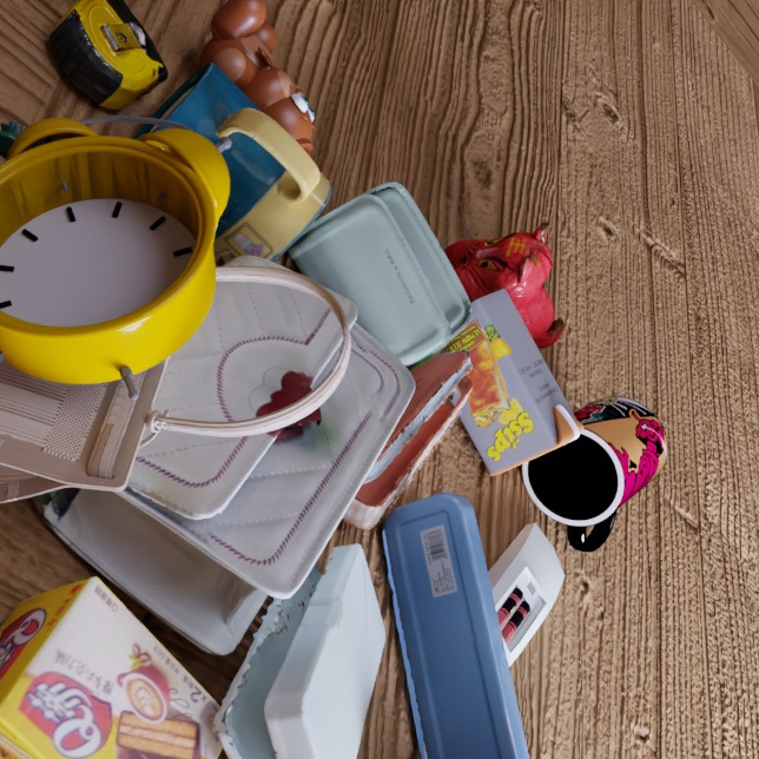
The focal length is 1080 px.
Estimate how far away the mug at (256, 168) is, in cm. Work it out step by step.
Edge pixels: (165, 101), (298, 240)
Physical size: about 11.7 cm
Size in the image = sqrt((298 - 165)^2 + (240 - 101)^2) = 192 px
Distance from the camera = focal length * physical size / size in the image = 1080 * 11.7 / 192 = 65.8 cm
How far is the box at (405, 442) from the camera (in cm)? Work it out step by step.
Edge pixels: (455, 352), (371, 528)
Physical size: about 13.4 cm
Size in the image = sqrt((455 - 371)^2 + (528 - 352)^2) = 195 px
Distance from the camera = focal length * physical size / size in the image = 1080 * 13.4 / 195 = 74.2 cm
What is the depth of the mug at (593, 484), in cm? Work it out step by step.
Edge pixels: (652, 411), (548, 517)
Physical size: about 12.0 cm
Size in the image = sqrt((652 - 548)^2 + (517 - 411)^2) = 148 px
Distance from the camera = focal length * physical size / size in the image = 1080 * 12.0 / 148 = 87.6 cm
